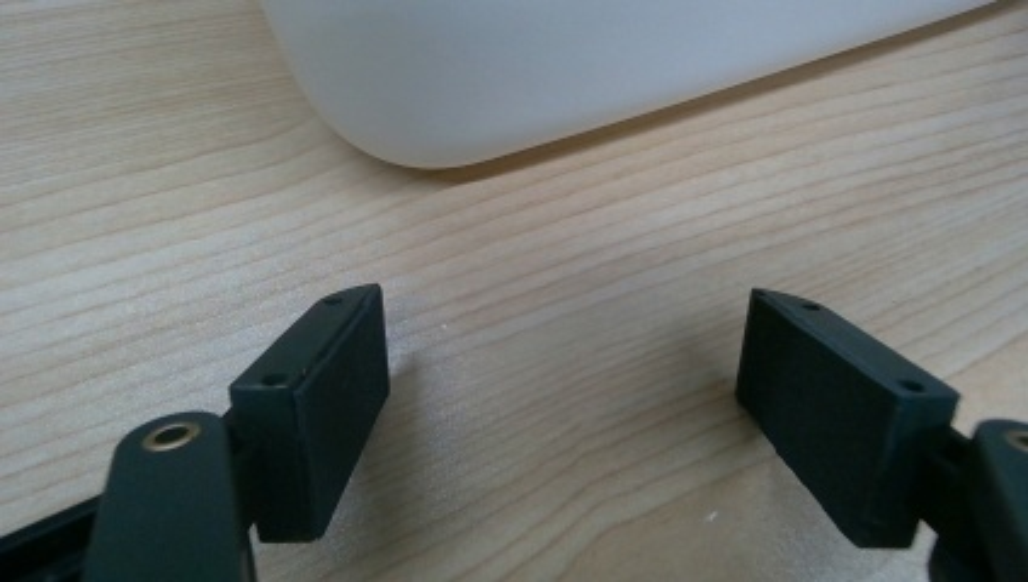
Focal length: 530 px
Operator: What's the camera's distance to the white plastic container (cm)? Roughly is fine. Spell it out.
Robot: Ten centimetres.
